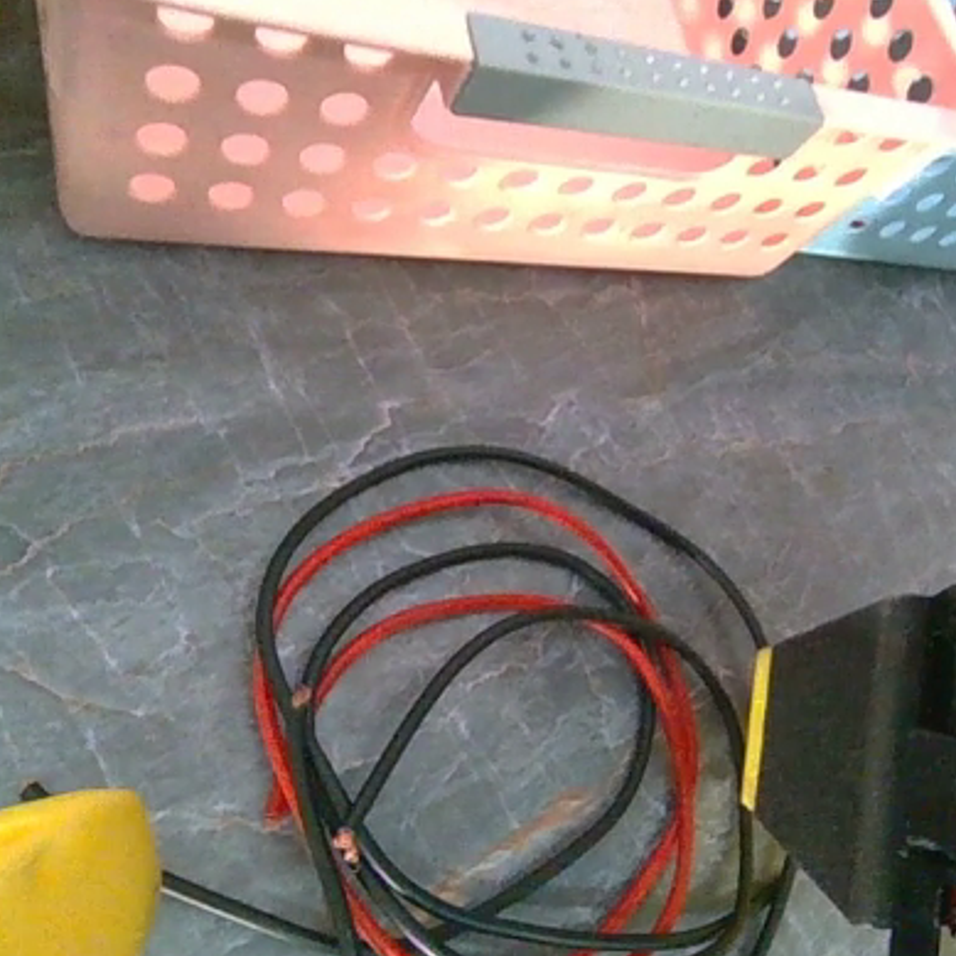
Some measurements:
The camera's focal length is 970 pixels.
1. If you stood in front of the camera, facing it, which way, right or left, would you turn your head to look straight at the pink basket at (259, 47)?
Right
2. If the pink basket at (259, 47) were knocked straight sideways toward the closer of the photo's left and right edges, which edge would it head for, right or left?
Left
